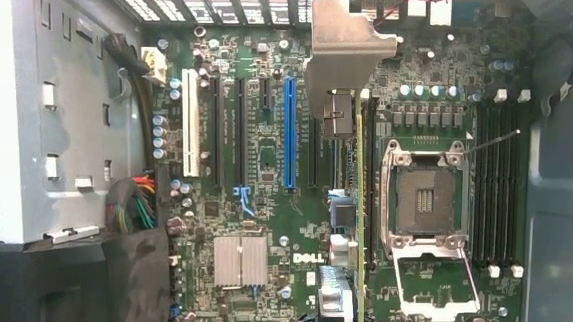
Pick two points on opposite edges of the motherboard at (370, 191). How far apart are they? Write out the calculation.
True span: about 30.7 cm
Edges: (170, 205), (525, 181)
Apparent span = sqrt((525 - 170)^2 + (205 - 181)^2) = 356 px
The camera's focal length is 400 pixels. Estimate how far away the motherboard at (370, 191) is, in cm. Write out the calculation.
Depth = focal length * true span / apparent span = 400 * 30.7 / 356 = 34.5 cm
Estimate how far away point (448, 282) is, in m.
0.348
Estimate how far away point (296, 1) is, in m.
0.279
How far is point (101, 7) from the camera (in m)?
0.260
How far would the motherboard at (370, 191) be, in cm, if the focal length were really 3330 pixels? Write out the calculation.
Depth = focal length * true span / apparent span = 3330 * 30.7 / 356 = 287.2 cm
